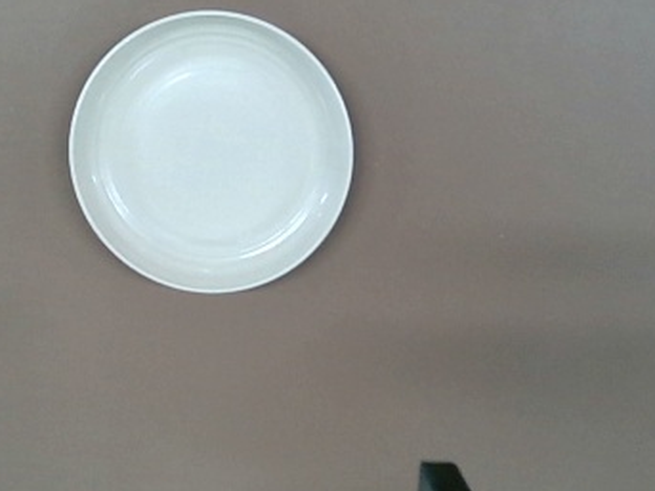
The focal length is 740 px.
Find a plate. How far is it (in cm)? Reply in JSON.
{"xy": [211, 140], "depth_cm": 53.5}
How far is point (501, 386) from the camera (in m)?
0.573
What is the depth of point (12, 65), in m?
0.532
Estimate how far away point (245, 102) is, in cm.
52.8
